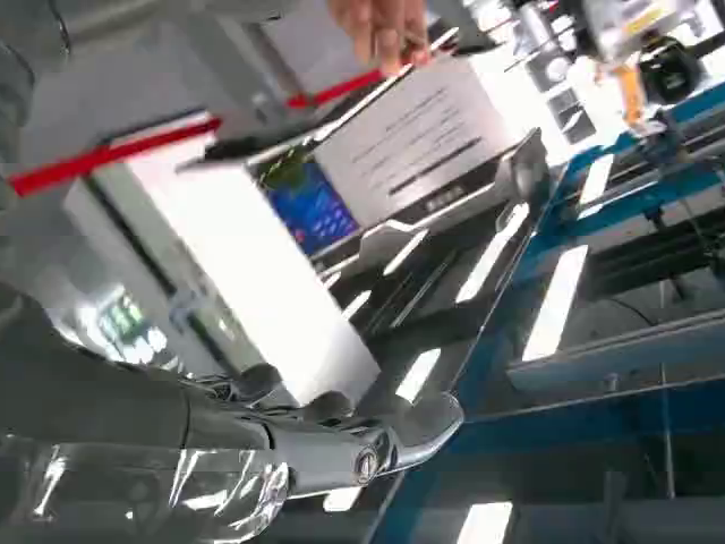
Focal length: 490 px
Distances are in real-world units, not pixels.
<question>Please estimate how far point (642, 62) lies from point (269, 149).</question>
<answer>1.28 metres</answer>
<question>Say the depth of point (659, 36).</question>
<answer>1.60 metres</answer>
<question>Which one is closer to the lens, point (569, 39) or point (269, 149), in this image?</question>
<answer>point (269, 149)</answer>
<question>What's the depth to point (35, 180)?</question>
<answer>1.12 metres</answer>
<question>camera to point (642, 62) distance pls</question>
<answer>1.66 metres</answer>
